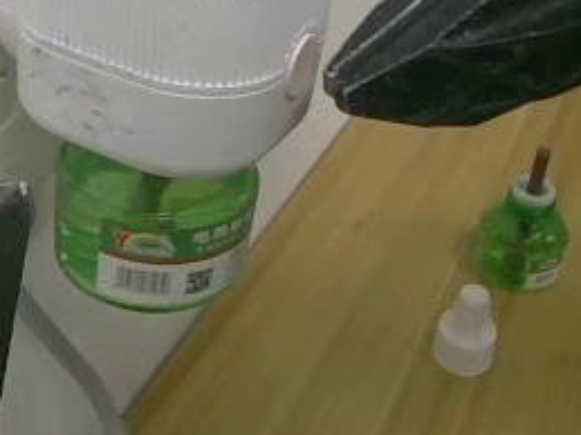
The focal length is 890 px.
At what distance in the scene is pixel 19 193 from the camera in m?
0.099

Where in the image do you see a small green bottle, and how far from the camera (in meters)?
(523, 238), 0.417 meters

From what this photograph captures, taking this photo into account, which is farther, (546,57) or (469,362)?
(469,362)

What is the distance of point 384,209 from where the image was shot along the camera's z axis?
0.471 metres

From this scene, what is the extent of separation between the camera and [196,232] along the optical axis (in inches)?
6.84

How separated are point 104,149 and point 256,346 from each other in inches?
9.96

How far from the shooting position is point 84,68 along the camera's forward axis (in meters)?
0.149

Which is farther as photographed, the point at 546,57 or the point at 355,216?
the point at 355,216

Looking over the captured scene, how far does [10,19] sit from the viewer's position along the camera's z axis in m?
0.197

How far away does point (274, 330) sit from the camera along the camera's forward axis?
0.407 meters

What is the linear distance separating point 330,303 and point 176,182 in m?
0.262

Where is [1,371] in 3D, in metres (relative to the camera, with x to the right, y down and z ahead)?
(-0.030, 0.016, 0.093)

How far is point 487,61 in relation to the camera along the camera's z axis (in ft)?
0.502

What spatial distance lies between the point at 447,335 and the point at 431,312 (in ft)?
0.100

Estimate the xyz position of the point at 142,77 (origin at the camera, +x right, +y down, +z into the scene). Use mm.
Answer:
(-25, -23, 144)

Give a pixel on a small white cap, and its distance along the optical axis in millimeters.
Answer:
[463,330], 381 millimeters

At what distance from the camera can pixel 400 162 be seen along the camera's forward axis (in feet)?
1.650

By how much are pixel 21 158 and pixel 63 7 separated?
0.291 ft
